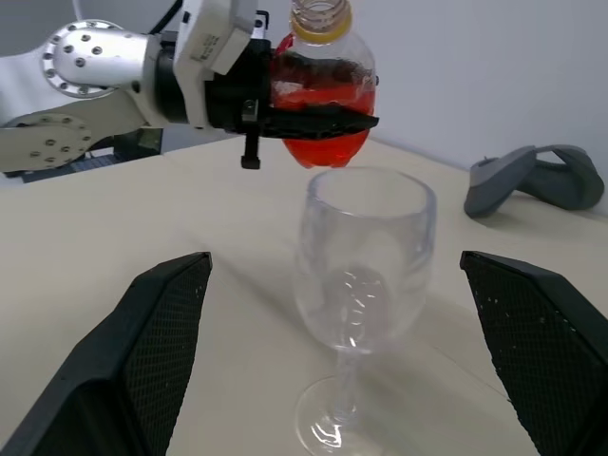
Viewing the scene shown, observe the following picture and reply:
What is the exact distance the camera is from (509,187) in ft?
1.58

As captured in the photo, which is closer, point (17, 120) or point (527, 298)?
point (527, 298)

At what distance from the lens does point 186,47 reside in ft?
0.64

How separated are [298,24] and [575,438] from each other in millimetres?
216

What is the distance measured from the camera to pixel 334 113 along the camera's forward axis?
9.29 inches

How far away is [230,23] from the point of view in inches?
7.03

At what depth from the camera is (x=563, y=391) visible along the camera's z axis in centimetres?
6.4

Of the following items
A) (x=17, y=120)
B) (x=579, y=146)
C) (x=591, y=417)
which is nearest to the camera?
(x=591, y=417)

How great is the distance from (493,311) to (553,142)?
0.64 metres

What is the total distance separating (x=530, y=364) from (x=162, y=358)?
0.231 feet

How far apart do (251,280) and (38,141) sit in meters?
0.23

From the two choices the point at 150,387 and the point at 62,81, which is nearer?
the point at 150,387

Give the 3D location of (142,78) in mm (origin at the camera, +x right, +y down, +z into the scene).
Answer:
(-99, -94, 235)

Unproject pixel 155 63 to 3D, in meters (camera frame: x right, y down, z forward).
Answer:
(-0.094, -0.106, 0.241)

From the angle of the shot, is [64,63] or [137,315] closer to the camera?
[137,315]

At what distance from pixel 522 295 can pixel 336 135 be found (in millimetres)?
188

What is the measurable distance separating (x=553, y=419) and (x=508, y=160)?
1.607ft

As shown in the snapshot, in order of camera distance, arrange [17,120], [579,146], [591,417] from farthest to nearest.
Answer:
[579,146] > [17,120] > [591,417]

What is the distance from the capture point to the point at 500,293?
0.279 feet

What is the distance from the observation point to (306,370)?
0.995 feet

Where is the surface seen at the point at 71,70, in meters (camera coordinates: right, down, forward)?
(-0.143, -0.098, 0.232)

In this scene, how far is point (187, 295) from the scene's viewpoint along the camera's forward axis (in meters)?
0.08

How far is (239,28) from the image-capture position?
183 millimetres
